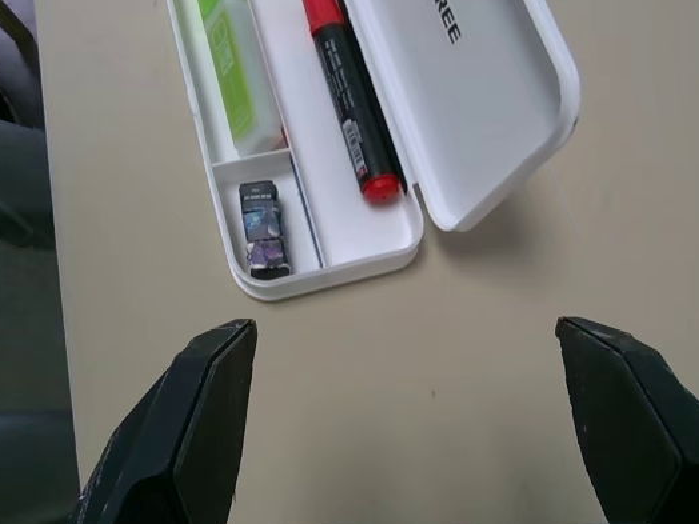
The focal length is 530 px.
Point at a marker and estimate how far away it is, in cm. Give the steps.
Location: (358, 111)
Edges: (333, 99), (373, 87)
Apparent size = sqrt((373 - 333)**2 + (99 - 87)**2) = 42 px
True size ~ 2.0 cm
Distance from the camera = focal length * true size / apparent size = 530 * 2.0 / 42 = 25.2 cm
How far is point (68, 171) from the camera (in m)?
0.239
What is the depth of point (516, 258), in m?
0.247
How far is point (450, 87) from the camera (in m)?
0.218
